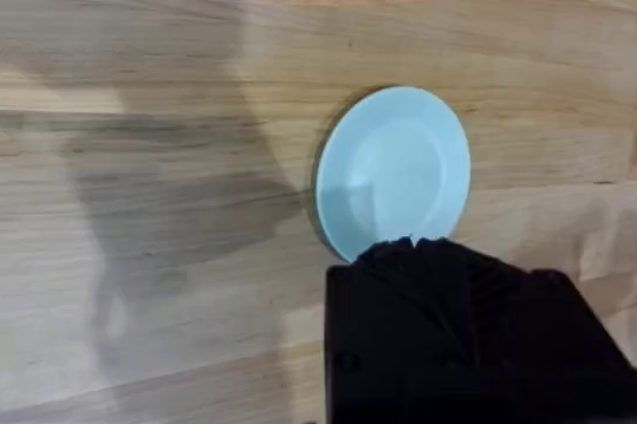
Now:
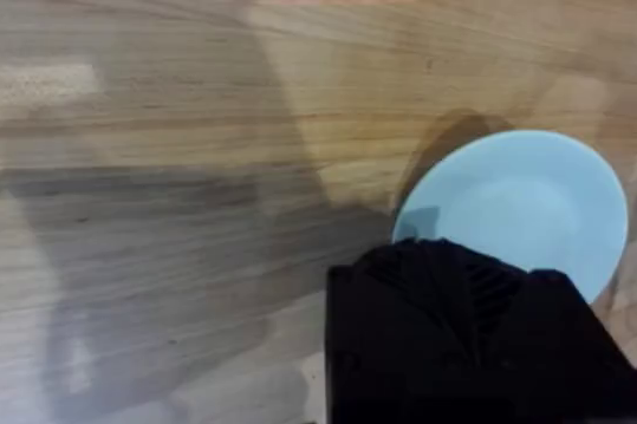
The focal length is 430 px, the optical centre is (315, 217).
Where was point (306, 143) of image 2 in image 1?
[249, 103]
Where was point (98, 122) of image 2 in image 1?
[88, 80]
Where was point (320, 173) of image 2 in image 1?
[262, 127]
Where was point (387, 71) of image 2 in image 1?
[312, 48]
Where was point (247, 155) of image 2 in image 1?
[200, 110]
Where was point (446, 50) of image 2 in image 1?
[363, 32]
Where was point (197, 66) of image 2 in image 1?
[159, 43]
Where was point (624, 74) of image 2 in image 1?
[548, 55]
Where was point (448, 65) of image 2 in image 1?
[367, 45]
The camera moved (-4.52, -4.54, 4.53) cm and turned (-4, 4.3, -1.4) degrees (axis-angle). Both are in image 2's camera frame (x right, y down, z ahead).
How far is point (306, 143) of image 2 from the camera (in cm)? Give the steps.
Same point in image 1: (249, 103)
Lens distortion: small
Corrected for the turn = (249, 103) rotated by (4, -4.3, 1.4) degrees = (217, 66)
Disparity in x = 217 - 306 = -89 px
Pixels from centre = 217 - 315 = -98 px
Depth = (focal length * move right - pixels from centre * move ahead) / disparity = (430 * (-4.52) - (-98) * 4.53) / (-89) = (-1943.6 - (-443.94)) / (-89) = -1499.66 / (-89) = 16.9 cm
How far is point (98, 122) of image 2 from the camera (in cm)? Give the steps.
Same point in image 1: (88, 80)
Lens distortion: small
Corrected for the turn = (88, 80) rotated by (4, -4.3, 1.4) degrees = (42, 33)
Disparity in y = 33 - 122 = -89 px
Pixels from centre = 33 - 217 = -184 px
Depth = (focal length * move down - pixels from centre * move ahead) / disparity = (430 * (-4.54) - (-184) * 4.53) / (-89) = (-1952.2 - (-833.52)) / (-89) = -1118.68 / (-89) = 12.6 cm
